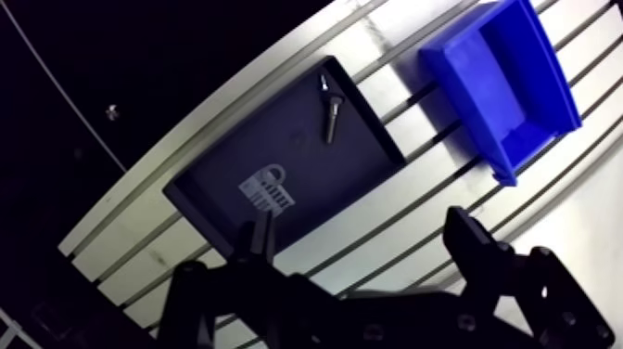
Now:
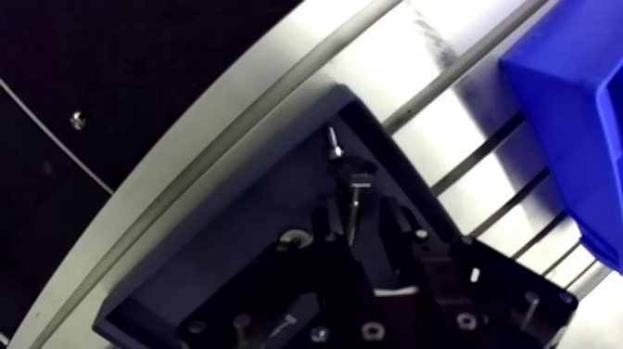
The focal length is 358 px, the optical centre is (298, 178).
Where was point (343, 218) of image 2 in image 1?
[325, 126]
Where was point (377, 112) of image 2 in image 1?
[348, 70]
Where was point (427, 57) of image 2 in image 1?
[374, 46]
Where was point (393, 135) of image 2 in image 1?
[357, 85]
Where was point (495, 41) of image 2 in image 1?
[417, 40]
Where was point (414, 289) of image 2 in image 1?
on the gripper
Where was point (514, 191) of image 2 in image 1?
[436, 132]
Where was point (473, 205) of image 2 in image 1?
[408, 135]
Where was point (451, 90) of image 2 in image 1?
[389, 64]
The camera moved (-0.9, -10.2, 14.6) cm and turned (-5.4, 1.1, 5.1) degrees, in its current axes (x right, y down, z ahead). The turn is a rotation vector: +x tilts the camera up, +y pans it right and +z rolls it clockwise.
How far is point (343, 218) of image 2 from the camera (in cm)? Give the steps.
In image 1: (325, 126)
Lens distortion: small
With the camera's turn undone = (325, 126) rotated by (5.4, -1.1, -5.1) degrees = (312, 89)
Shift in y = 89 - 218 = -129 px
Pixels from centre = 89 - 178 = -89 px
Depth = (focal length × move down - pixels from centre × move ahead) / shift = (358 × (-10.2) - (-89) × 14.6) / (-129) = (-3651.6 - (-1299.4)) / (-129) = -2352.2 / (-129) = 18.2 cm
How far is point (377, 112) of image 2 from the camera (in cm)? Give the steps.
In image 1: (348, 70)
Lens distortion: small
With the camera's turn undone = (348, 70) rotated by (5.4, -1.1, -5.1) degrees = (331, 28)
Shift in y = 28 - 112 = -84 px
Pixels from centre = 28 - 178 = -150 px
Depth = (focal length × move down - pixels from centre × move ahead) / shift = (358 × (-10.2) - (-150) × 14.6) / (-84) = (-3651.6 - (-2190)) / (-84) = -1461.6 / (-84) = 17.4 cm
